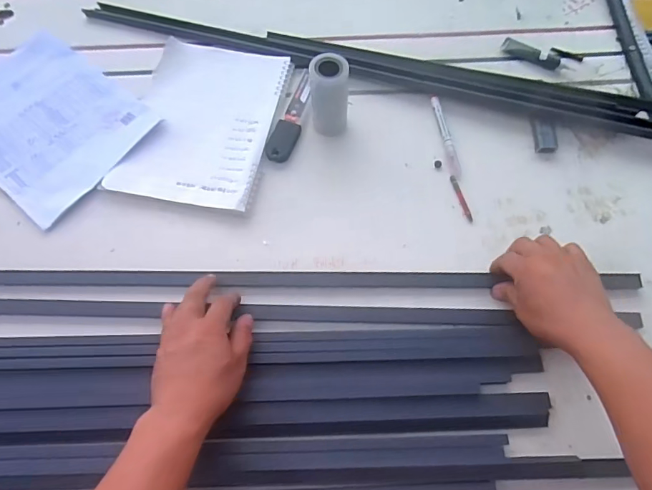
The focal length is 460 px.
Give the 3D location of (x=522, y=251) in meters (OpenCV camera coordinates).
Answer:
(0.219, 0.008, 0.505)

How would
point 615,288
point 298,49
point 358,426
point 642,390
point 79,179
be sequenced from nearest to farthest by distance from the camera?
1. point 642,390
2. point 358,426
3. point 615,288
4. point 79,179
5. point 298,49

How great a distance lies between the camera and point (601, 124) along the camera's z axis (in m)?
0.621

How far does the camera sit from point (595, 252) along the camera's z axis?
574 mm

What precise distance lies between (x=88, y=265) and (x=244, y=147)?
0.804 ft

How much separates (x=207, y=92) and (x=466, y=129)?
1.201 feet

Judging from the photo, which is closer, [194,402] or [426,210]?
[194,402]

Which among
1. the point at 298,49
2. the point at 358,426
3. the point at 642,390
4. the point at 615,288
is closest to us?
the point at 642,390

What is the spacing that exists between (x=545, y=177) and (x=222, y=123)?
441mm

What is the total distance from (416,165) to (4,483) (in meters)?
0.894

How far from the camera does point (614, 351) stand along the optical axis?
0.394 meters

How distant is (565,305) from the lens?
1.426ft

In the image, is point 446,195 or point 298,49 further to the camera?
point 298,49

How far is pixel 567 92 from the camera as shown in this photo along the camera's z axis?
2.099 ft

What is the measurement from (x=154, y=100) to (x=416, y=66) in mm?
383

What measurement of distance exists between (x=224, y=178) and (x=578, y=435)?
504 millimetres

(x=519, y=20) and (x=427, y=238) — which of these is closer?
(x=427, y=238)

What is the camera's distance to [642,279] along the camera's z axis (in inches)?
21.79

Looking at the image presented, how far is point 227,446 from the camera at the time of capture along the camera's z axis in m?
0.462

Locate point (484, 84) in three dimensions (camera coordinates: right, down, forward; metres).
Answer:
(0.231, -0.234, 0.660)

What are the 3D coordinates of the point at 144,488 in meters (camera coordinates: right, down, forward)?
(-0.142, 0.191, 0.363)

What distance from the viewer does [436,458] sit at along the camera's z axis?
1.591 feet

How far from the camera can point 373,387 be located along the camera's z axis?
51.7cm
